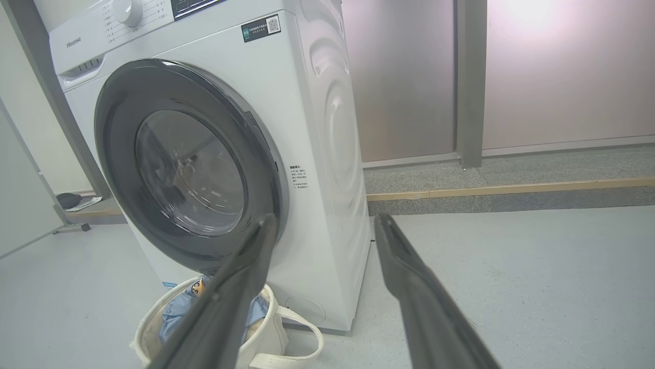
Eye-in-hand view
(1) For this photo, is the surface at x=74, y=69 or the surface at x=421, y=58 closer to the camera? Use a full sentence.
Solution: When the surface at x=74, y=69 and the surface at x=421, y=58 are compared by distance to the camera, the closer is the surface at x=74, y=69.
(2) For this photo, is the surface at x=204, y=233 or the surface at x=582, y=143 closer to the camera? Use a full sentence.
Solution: When the surface at x=204, y=233 and the surface at x=582, y=143 are compared by distance to the camera, the closer is the surface at x=204, y=233.
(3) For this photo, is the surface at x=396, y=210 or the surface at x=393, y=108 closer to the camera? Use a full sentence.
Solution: When the surface at x=396, y=210 and the surface at x=393, y=108 are compared by distance to the camera, the closer is the surface at x=396, y=210.
